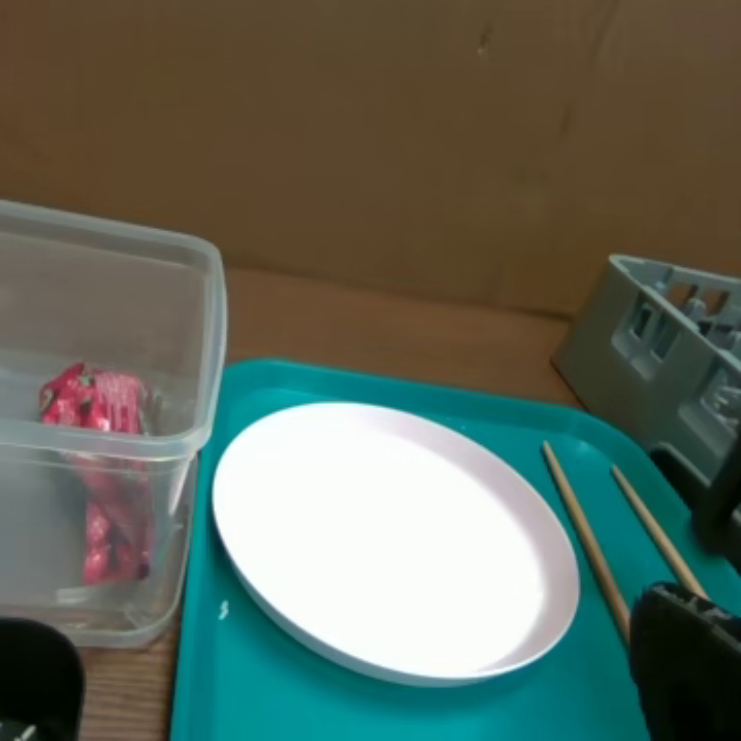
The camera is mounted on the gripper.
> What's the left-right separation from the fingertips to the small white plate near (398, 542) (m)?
0.043 metres right.
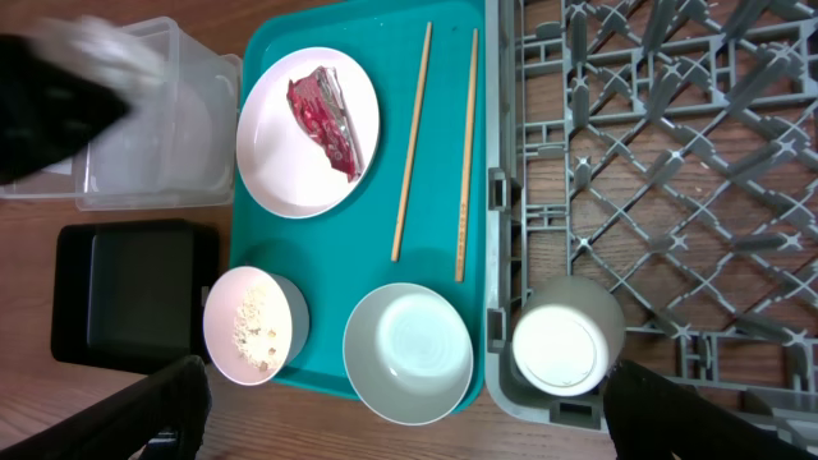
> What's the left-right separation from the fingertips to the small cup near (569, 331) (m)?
0.095 metres right.
